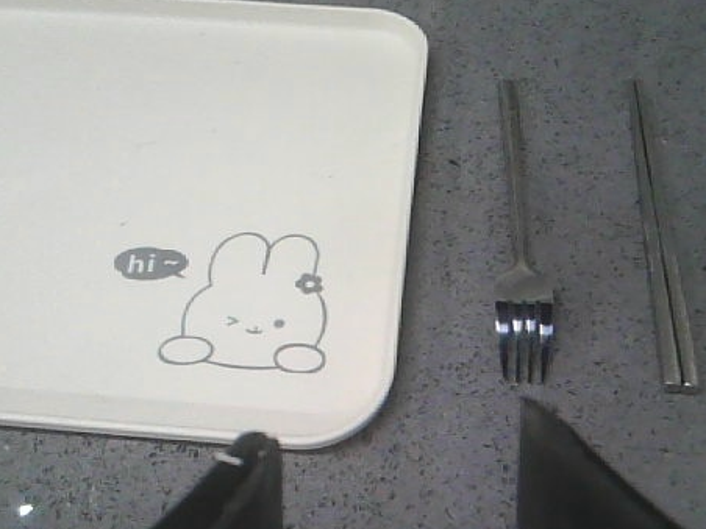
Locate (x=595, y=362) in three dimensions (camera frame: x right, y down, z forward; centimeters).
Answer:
(9.7, 3.9, 30.4)

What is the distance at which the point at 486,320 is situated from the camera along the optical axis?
1.042 feet

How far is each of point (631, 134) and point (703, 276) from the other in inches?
3.54

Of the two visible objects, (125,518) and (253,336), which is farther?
(253,336)

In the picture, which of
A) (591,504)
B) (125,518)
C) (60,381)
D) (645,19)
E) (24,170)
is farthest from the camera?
(645,19)

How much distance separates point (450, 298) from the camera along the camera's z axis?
32.5 cm

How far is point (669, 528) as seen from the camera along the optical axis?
0.082 m

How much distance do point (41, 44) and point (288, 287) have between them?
0.733 feet

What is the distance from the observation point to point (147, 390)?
11.97 inches

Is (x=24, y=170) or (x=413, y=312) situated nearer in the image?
(x=413, y=312)

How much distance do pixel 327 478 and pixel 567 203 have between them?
170mm

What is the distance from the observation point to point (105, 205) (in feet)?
1.196

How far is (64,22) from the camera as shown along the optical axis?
1.480 feet

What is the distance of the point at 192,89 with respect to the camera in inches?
16.23

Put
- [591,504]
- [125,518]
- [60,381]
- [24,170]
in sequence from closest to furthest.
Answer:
[591,504] → [125,518] → [60,381] → [24,170]

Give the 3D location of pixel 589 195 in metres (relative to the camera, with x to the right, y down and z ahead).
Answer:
(0.111, -0.032, 0.358)

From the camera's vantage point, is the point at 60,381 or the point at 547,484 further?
the point at 60,381

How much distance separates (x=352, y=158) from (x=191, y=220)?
0.271ft

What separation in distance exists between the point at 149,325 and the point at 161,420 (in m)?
0.046

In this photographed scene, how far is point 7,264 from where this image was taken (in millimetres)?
345

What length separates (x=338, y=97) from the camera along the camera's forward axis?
0.405 m

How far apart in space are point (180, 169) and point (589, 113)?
20.8 cm

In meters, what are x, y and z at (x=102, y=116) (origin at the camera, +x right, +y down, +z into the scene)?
(-0.127, -0.076, 0.402)
